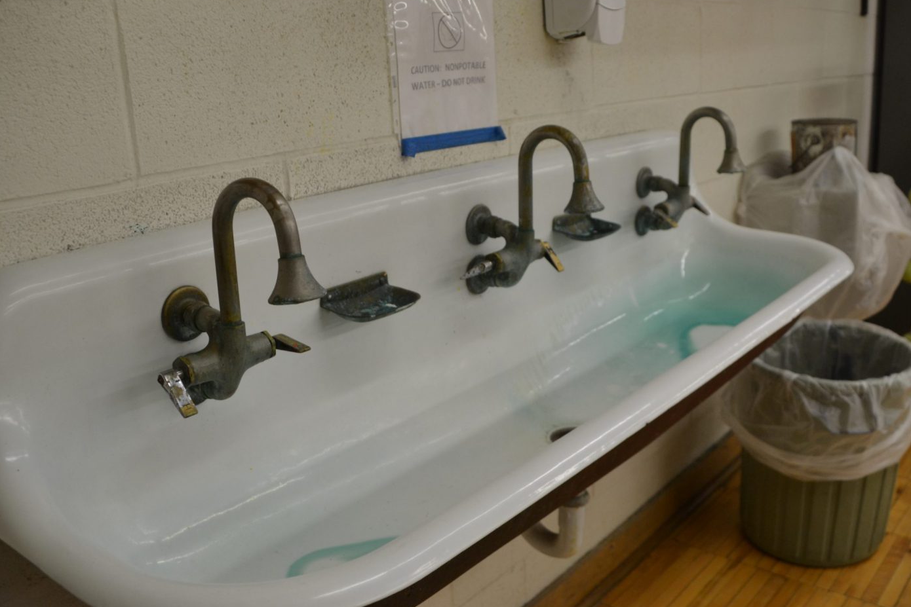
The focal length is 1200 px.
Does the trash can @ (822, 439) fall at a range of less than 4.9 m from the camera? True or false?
true
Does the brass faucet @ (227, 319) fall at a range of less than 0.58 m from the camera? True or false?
false
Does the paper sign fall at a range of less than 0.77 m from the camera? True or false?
false
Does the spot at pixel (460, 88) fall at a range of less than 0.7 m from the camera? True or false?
false
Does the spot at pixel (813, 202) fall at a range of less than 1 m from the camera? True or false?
false
